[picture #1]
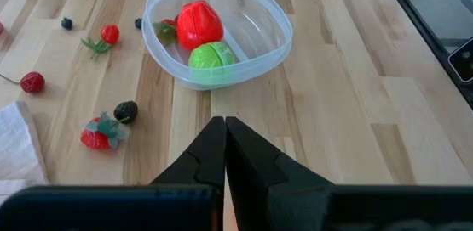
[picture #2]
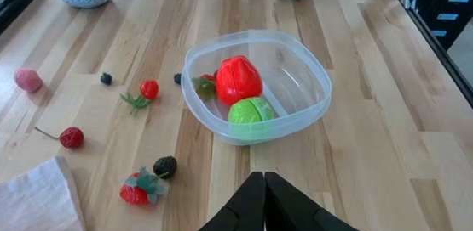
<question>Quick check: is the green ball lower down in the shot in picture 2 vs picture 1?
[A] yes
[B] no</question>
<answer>A</answer>
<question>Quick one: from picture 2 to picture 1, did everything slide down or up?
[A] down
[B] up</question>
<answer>B</answer>
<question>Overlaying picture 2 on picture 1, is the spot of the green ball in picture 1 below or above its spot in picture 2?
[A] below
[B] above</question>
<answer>B</answer>
